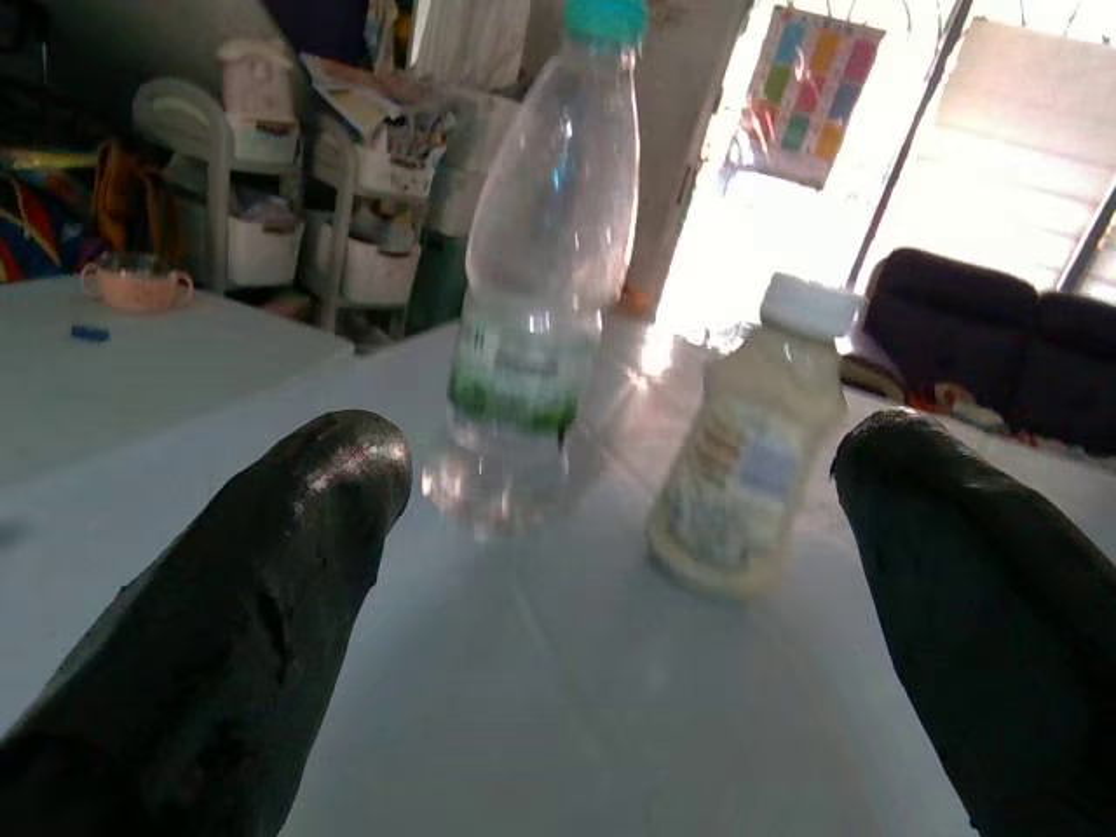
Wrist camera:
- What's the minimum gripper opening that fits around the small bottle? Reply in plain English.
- About 49 mm.
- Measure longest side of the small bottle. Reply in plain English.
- Roughly 125 mm.
